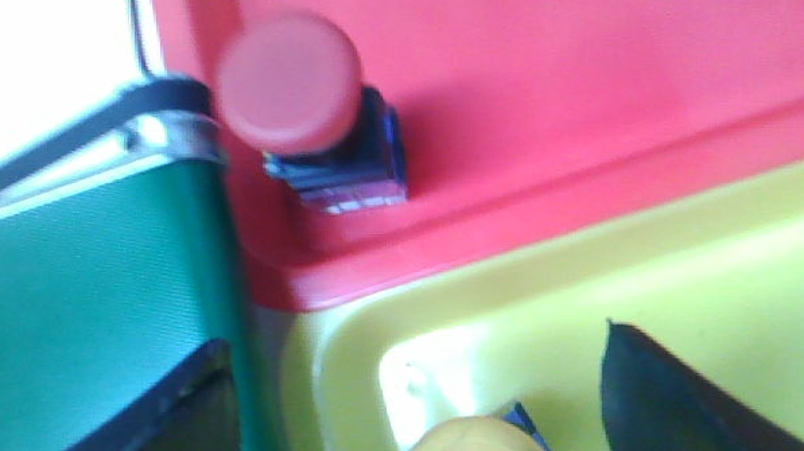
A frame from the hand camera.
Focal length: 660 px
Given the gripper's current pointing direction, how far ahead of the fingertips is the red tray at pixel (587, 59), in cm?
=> Approximately 15.0 cm
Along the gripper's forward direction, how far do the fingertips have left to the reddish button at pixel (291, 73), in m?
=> Approximately 0.073 m
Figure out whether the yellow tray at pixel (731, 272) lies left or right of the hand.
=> Right
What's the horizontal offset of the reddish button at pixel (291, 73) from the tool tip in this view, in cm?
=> 3.5 cm to the left
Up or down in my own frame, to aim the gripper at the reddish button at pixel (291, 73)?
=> Up
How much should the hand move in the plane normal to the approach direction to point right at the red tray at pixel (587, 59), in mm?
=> 60 mm to the right / 34 mm up
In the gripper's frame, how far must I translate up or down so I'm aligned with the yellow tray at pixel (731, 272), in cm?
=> 2.7 cm down
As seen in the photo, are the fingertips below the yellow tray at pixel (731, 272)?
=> Yes
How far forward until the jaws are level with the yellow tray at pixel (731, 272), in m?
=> Approximately 0.100 m
